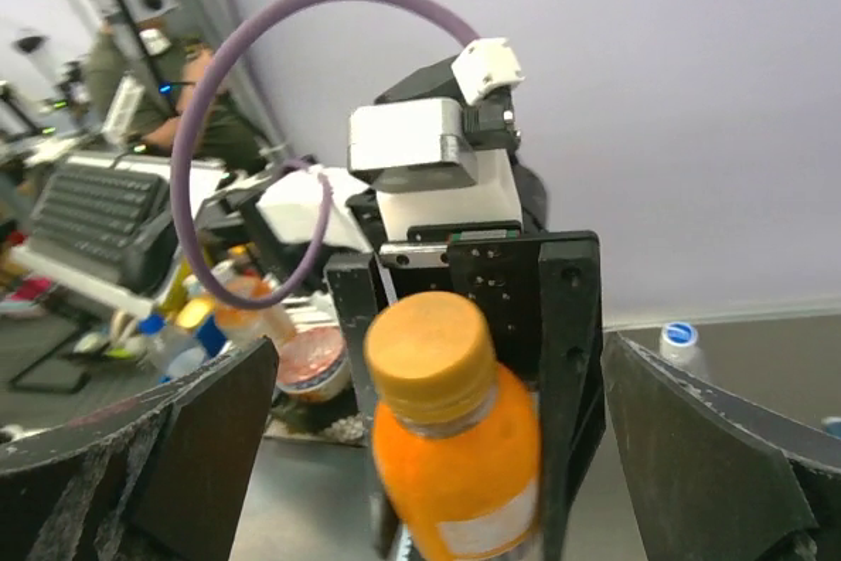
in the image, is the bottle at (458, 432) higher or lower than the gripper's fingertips lower
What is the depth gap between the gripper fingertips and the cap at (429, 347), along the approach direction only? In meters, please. 0.014 m
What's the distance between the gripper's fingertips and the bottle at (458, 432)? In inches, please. 1.9 in
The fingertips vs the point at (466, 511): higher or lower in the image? higher
